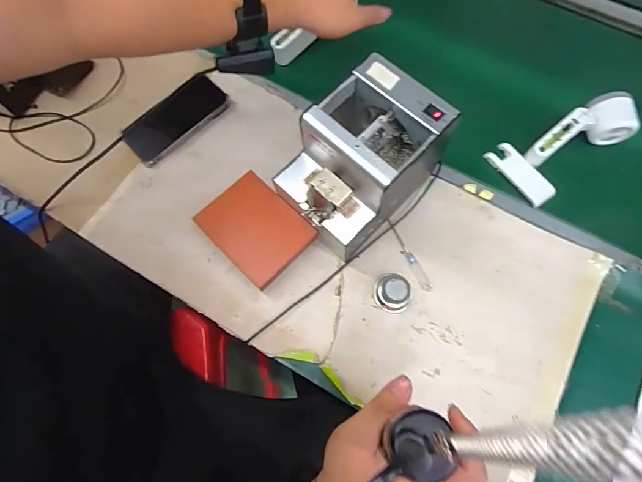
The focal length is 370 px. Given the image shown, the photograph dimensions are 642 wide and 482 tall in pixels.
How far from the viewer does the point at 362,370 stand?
442 millimetres

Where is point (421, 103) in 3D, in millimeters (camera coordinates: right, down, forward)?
(107, -146, 390)

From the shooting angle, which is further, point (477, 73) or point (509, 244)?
point (477, 73)

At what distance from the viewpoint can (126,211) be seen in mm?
536

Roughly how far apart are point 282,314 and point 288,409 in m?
0.166

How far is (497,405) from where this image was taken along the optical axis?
43.8 cm

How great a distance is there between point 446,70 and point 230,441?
0.673 metres

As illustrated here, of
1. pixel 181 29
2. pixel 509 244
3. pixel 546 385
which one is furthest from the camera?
pixel 509 244

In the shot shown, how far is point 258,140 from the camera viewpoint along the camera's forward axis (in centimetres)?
56.5

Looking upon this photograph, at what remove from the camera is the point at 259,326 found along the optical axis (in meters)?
0.464

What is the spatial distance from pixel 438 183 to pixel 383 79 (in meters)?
0.177

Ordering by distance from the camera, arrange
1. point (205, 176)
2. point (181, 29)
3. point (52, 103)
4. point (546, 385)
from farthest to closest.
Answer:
point (52, 103)
point (205, 176)
point (546, 385)
point (181, 29)

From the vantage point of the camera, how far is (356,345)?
457 mm

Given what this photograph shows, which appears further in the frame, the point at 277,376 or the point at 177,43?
the point at 277,376

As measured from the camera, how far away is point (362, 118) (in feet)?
1.528

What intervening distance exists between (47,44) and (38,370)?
421mm

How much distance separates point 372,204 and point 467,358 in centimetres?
22.3

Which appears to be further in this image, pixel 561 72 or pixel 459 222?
pixel 561 72

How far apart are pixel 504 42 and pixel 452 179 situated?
272mm

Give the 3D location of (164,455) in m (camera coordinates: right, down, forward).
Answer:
(-0.197, 0.269, 0.462)

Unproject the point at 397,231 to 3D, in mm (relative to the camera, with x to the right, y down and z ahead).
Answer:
(105, -13, 501)

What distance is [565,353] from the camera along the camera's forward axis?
1.474 feet

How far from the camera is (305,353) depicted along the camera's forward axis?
1.469 ft
